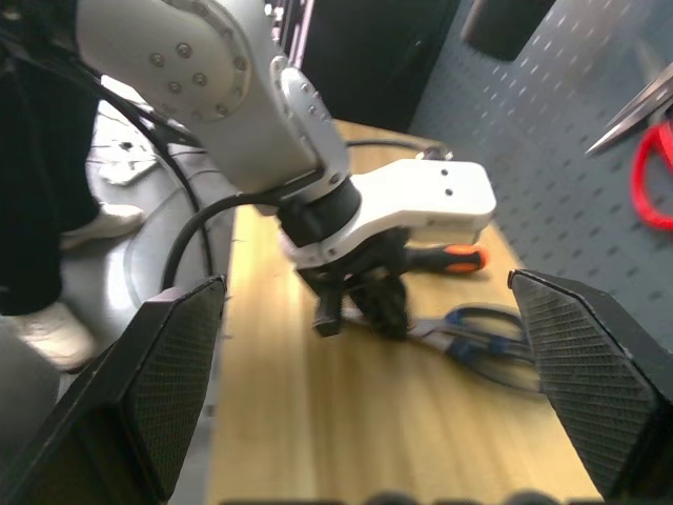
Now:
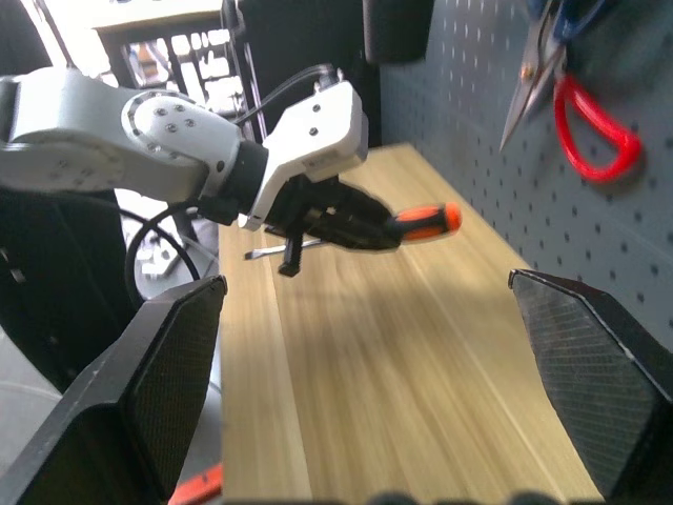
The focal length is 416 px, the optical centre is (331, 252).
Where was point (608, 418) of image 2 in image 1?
on the gripper
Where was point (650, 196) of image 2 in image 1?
out of view
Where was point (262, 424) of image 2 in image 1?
[266, 349]
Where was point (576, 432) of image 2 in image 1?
on the gripper
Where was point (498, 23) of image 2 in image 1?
[602, 55]
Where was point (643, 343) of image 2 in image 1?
on the gripper
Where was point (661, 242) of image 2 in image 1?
out of view
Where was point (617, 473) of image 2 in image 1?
on the gripper
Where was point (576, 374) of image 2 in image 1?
on the gripper
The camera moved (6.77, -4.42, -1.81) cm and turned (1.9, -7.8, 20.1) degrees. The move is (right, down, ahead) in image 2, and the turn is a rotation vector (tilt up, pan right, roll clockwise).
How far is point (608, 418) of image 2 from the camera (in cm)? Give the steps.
Match in image 1: it moves with the camera, so can't triangulate
Estimated depth ≈ 7.0 cm
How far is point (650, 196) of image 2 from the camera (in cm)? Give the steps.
Match in image 1: out of view, so can't triangulate
Estimated depth ≈ 24.5 cm
